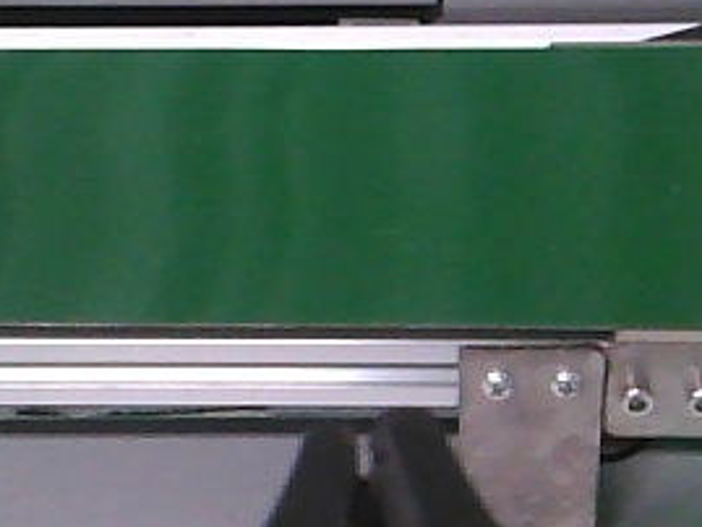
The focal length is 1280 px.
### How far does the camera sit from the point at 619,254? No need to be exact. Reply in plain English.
The distance from the camera to the point at 619,254 is 32 centimetres.

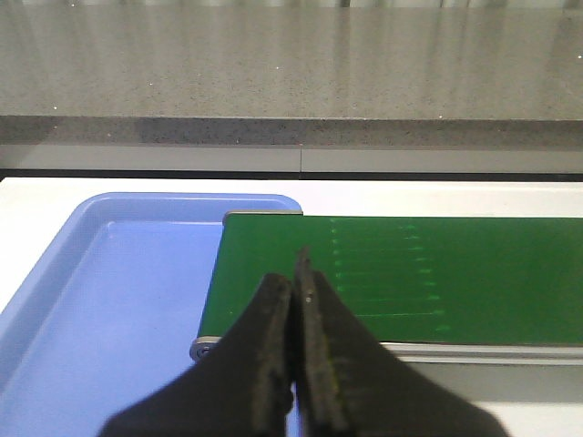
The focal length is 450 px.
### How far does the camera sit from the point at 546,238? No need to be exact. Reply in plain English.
The distance from the camera to the point at 546,238 is 41 centimetres.

